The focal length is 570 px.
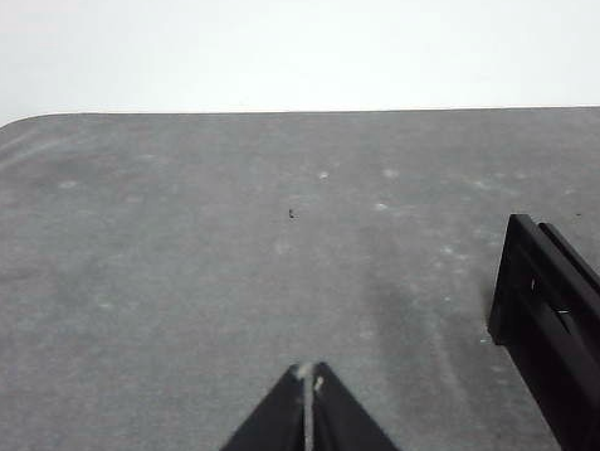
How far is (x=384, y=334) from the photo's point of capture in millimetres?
335

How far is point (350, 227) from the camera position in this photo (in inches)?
17.95

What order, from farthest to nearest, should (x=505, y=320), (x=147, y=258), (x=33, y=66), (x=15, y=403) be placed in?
1. (x=33, y=66)
2. (x=147, y=258)
3. (x=505, y=320)
4. (x=15, y=403)

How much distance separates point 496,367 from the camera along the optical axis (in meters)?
0.309

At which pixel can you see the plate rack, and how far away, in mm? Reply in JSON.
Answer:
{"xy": [584, 369], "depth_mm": 238}

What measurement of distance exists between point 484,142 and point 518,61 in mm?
156

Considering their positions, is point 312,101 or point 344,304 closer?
point 344,304

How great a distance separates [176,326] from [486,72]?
534 mm

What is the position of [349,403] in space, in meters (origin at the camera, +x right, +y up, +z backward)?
(0.009, -0.032, -0.100)

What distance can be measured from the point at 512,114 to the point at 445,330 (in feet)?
1.483

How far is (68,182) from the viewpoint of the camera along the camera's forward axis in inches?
21.48

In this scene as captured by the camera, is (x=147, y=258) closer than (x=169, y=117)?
Yes

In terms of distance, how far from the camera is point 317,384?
0.115m

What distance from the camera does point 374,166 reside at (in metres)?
0.565

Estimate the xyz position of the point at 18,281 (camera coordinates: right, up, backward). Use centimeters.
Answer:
(-19.4, -3.9, -39.7)

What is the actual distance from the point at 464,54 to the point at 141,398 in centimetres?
57.5

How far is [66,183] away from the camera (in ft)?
1.790

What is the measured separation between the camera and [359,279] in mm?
388
